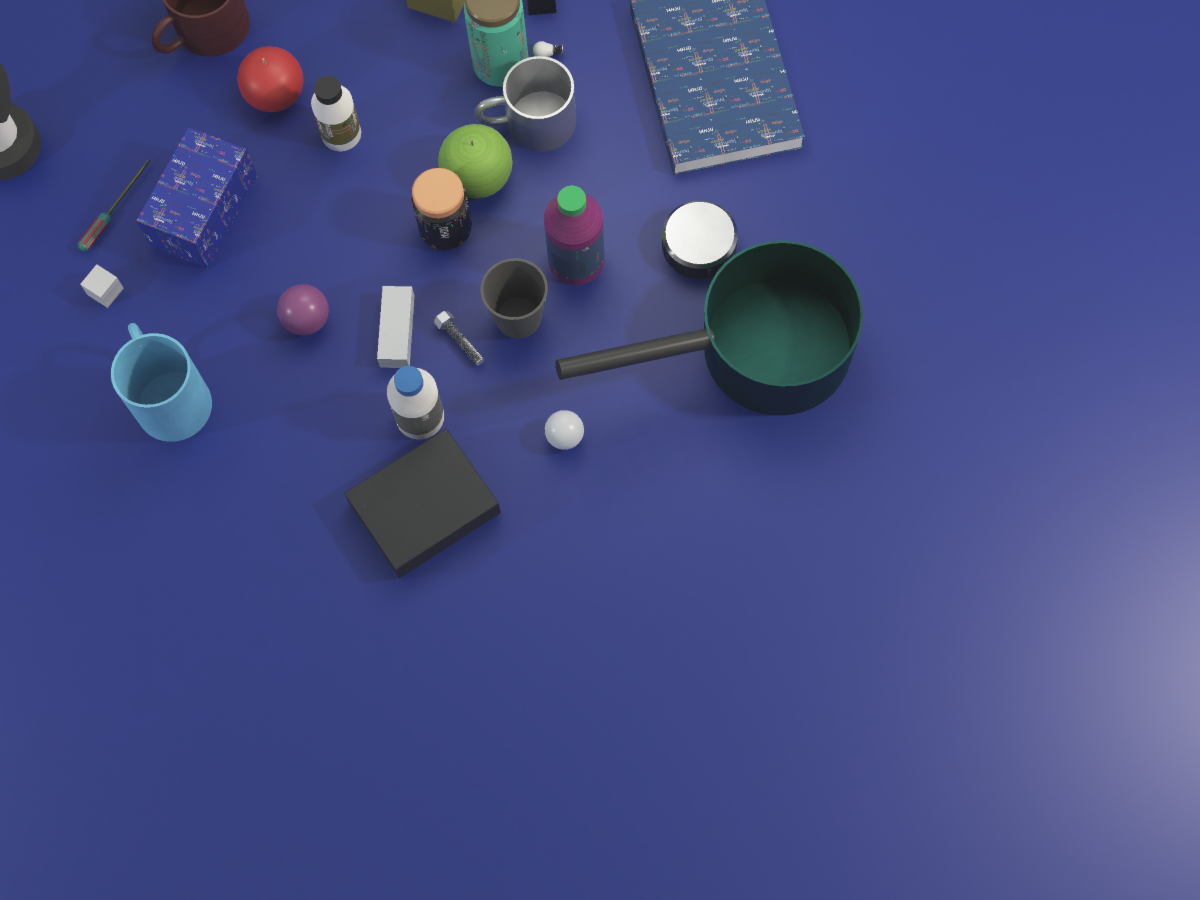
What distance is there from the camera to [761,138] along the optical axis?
7.169ft

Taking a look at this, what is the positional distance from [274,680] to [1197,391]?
3.451ft

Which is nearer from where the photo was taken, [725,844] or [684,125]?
[725,844]

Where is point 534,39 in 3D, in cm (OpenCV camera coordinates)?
(-7.8, -48.8, 226.7)

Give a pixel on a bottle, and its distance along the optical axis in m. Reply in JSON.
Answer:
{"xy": [415, 402], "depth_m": 2.018}

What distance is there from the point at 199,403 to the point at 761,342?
0.622m

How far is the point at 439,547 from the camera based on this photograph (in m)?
2.042

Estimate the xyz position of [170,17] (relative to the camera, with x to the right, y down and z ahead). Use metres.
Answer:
(-0.496, -0.500, 2.203)

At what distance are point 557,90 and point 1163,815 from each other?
104.8 cm

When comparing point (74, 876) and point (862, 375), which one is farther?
point (862, 375)

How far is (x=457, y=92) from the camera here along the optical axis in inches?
88.41

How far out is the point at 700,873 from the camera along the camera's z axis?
193.9 cm

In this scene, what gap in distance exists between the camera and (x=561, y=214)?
6.701 feet

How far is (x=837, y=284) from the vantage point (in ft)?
6.864

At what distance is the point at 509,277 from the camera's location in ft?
6.934

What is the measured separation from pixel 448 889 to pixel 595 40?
1000 millimetres

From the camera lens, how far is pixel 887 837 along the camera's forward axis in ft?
6.386
